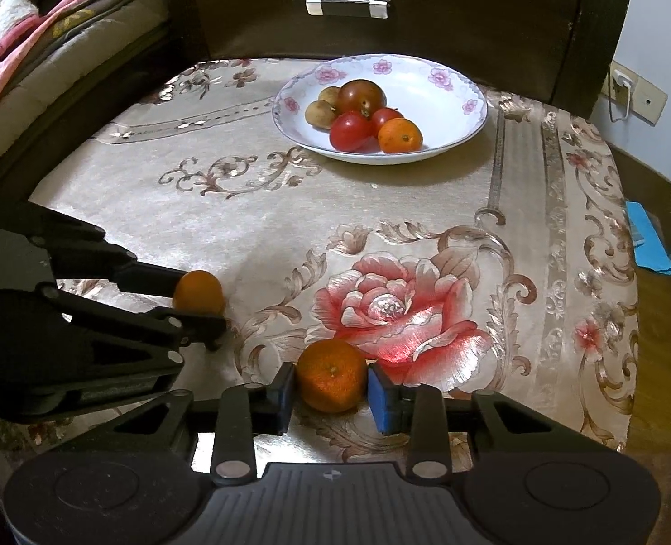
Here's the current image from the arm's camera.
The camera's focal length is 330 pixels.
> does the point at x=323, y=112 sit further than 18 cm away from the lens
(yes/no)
Yes
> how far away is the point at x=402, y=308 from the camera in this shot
18.7 cm
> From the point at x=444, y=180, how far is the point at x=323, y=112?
11.2 cm
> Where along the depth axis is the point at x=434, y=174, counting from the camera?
24.1 cm
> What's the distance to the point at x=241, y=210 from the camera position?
24.2 cm
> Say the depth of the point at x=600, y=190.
21.9 cm
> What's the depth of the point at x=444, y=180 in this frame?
23.7 cm
